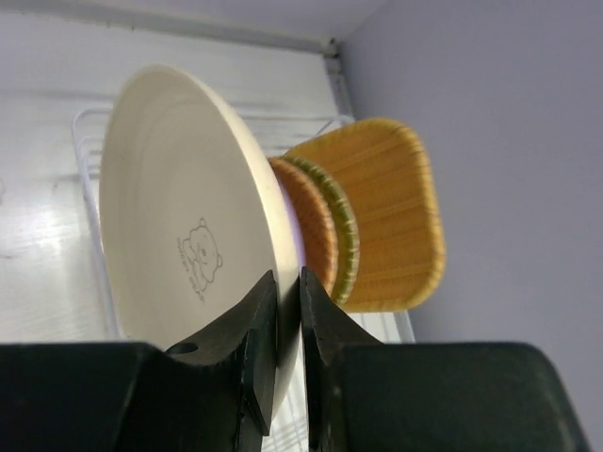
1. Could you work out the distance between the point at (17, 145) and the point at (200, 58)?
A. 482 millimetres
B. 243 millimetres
B
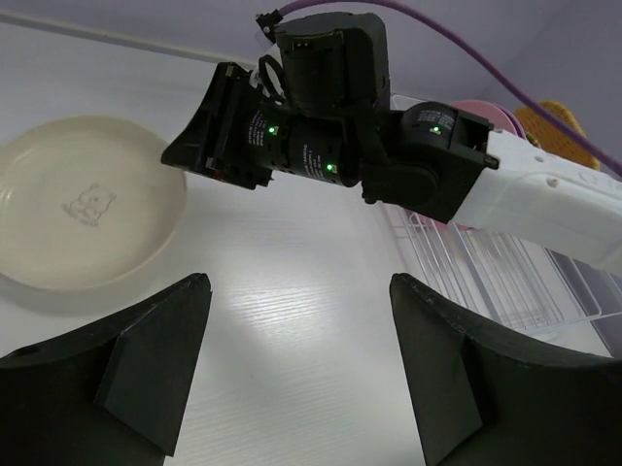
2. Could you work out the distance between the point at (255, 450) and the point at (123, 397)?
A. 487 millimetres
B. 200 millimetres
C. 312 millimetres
C
